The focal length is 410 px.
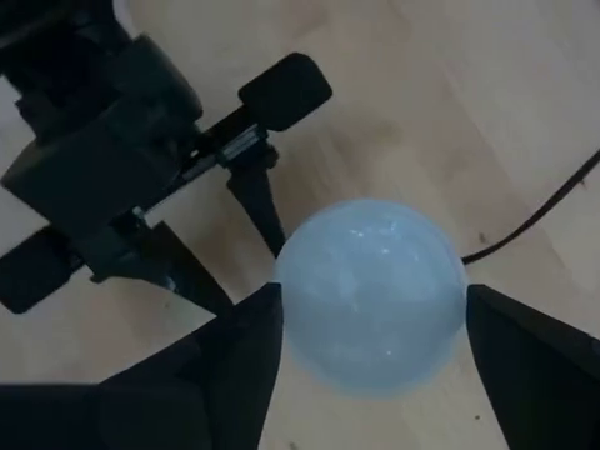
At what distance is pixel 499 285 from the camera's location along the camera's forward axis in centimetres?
24.2

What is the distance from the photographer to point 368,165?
26.5 cm

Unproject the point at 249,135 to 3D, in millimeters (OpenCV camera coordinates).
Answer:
(-24, -44, 204)

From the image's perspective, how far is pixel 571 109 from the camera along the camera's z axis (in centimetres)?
24.4

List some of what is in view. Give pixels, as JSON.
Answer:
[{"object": "black cord", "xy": [583, 175]}]

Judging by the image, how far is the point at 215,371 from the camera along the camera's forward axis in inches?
2.52

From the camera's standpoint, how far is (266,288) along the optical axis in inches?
4.08

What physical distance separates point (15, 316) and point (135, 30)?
220mm

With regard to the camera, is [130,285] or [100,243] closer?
[100,243]

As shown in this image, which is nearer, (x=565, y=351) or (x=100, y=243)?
(x=565, y=351)

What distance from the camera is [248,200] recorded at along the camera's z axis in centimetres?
22.1

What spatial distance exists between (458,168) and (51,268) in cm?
23.2

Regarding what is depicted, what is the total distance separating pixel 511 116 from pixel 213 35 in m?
0.213

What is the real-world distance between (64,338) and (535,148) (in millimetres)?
338

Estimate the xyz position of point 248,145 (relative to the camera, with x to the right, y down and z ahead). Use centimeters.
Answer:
(-2.5, -4.0, 20.7)

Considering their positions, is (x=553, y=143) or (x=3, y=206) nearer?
(x=553, y=143)

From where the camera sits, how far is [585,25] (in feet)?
0.813

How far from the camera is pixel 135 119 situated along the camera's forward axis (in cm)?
15.2
